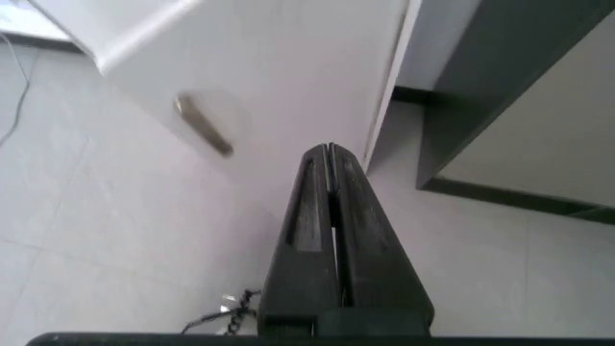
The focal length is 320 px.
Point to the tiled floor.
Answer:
[115, 240]

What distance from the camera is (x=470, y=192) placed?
97.2 cm
